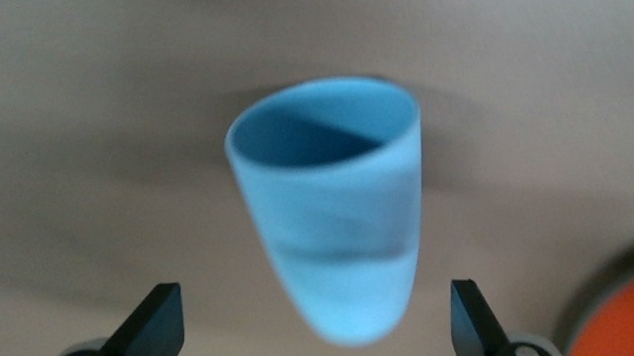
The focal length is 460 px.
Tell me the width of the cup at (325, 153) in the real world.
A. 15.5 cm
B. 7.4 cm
B
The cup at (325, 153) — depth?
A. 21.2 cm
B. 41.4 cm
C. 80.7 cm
A
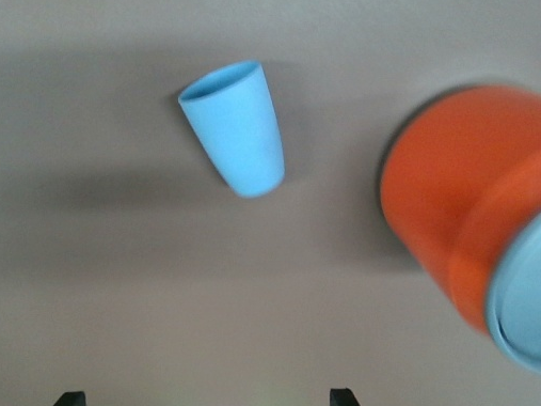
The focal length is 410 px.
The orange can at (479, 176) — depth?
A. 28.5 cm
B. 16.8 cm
A
